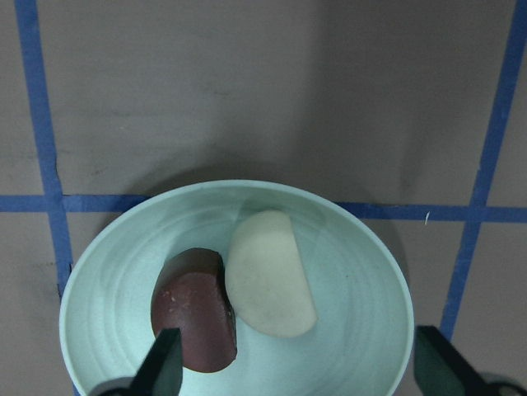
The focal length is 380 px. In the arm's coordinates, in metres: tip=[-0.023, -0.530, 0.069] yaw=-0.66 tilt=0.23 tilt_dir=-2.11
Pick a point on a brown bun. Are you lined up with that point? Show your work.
Brown bun: pixel (195, 310)
Spot straight below the gripper: (289, 298)
Error right in the picture ~ -0.046 m
Error up in the picture ~ -0.007 m
Picture right, in the arm's axes = (cos(yaw), sin(yaw)) = (cos(-0.66), sin(-0.66)) = (0.790, -0.613)
Picture up, in the arm's axes = (-sin(yaw), cos(yaw)) = (0.613, 0.790)
Move = error right * picture right + error up * picture up = -0.046 * (0.790, -0.613) + (-0.007) * (0.613, 0.790) = (-0.041, 0.023) m
New position = tip + move = (-0.023, -0.530) + (-0.041, 0.023) = (-0.064, -0.507) m
Distance to move = sqrt((-0.041)**2 + 0.023**2) = 0.047 m
Lined up (within 0.02 m)? 0.047 >= 0.02, so no
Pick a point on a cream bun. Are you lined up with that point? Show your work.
Cream bun: pixel (270, 275)
Spot straight below the gripper: (289, 298)
Error right in the picture ~ -0.009 m
Error up in the picture ~ 0.012 m
Picture right, in the arm's axes = (cos(yaw), sin(yaw)) = (cos(-0.66), sin(-0.66)) = (0.790, -0.613)
Picture up, in the arm's axes = (-sin(yaw), cos(yaw)) = (0.613, 0.790)
Move = error right * picture right + error up * picture up = -0.009 * (0.790, -0.613) + 0.012 * (0.613, 0.790) = (0.000, 0.015) m
New position = tip + move = (-0.023, -0.530) + (0.000, 0.015) = (-0.023, -0.515) m
Distance to move = sqrt(0.000**2 + 0.015**2) = 0.015 m
Lined up (within 0.02 m)? 0.015 < 0.02, so yes
